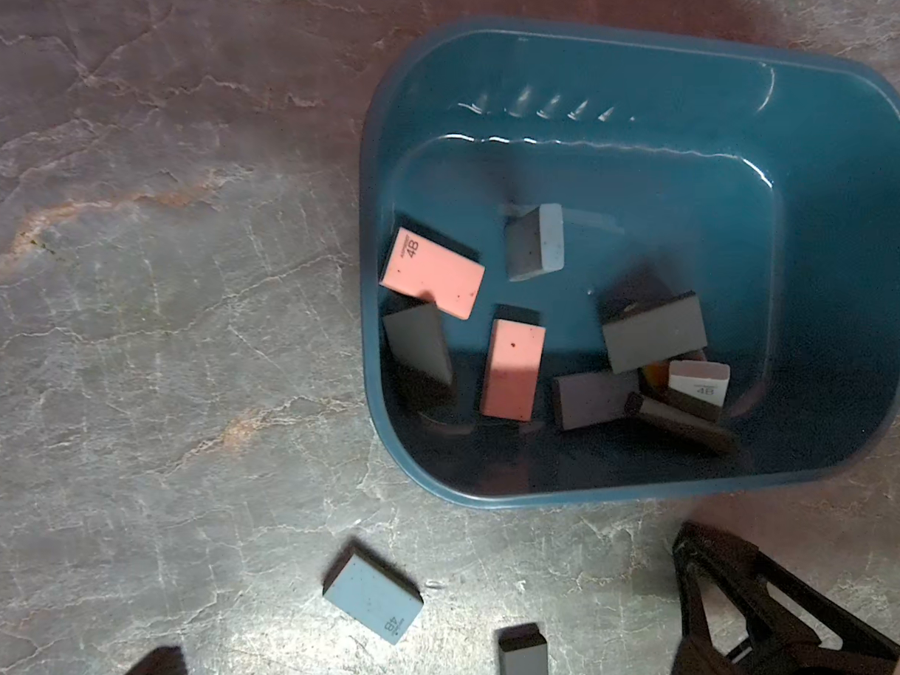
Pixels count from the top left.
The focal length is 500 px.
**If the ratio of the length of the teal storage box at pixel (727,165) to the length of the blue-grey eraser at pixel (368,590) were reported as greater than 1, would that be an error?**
no

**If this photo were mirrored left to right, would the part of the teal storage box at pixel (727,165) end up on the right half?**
no

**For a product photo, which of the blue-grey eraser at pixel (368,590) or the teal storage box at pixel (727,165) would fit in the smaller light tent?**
the blue-grey eraser

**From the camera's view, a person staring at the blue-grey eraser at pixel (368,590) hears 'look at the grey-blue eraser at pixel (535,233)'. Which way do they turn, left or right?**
right

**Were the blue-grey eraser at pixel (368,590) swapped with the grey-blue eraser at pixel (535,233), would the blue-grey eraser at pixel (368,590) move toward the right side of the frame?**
yes

